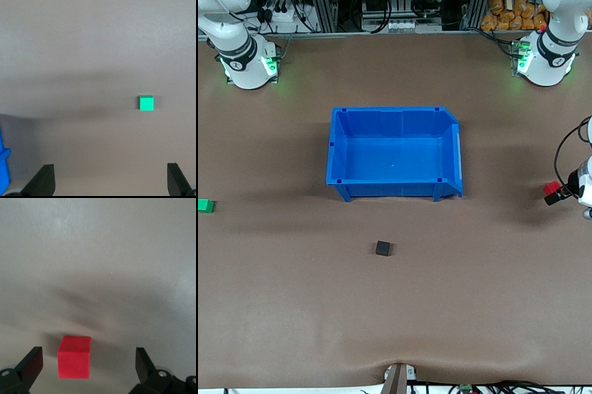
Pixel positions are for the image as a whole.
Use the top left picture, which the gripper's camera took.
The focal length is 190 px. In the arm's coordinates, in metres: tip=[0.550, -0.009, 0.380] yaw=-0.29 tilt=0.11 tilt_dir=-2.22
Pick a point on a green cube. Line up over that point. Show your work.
Green cube: pixel (146, 102)
Where the gripper would land: (123, 89)
Gap right in the picture ~ 0.060 m
Gap up in the picture ~ -0.032 m
Picture right, in the arm's axes = (cos(yaw), sin(yaw)) = (cos(-0.29), sin(-0.29)) = (0.958, -0.286)
Picture up, in the arm's axes = (-sin(yaw), cos(yaw)) = (0.286, 0.958)
Move = gap right * picture right + gap up * picture up = 0.060 * (0.958, -0.286) + (-0.032) * (0.286, 0.958) = (0.048, -0.048) m
New position = tip + move = (0.550, -0.009) + (0.048, -0.048) = (0.598, -0.057) m
Length of the move = sqrt(0.048**2 + (-0.048)**2) = 0.068 m
Lined up before moving (within 0.02 m)? 0.068 >= 0.02, so no
